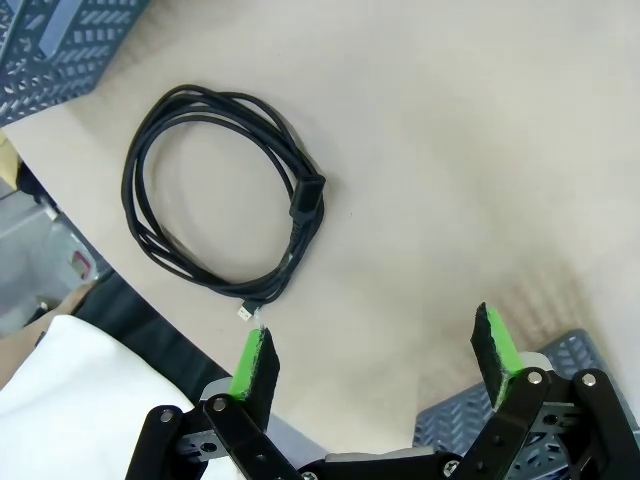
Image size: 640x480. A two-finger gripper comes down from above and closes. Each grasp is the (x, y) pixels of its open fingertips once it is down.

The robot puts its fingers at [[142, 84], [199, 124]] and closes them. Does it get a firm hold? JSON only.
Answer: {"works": false, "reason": "slips"}

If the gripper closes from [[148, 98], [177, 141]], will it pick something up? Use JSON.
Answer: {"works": true}

